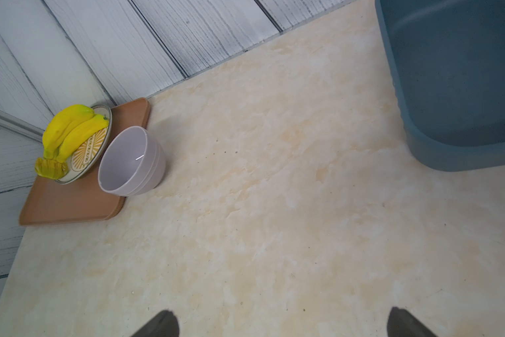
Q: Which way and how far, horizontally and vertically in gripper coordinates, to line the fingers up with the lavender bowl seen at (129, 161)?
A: left by 29.2 cm and down by 5.6 cm
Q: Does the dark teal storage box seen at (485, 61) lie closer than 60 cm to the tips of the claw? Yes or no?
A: yes
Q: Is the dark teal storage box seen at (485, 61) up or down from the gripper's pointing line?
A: up
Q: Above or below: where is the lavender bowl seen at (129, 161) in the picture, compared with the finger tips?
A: above
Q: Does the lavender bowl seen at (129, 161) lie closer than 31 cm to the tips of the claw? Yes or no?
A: no
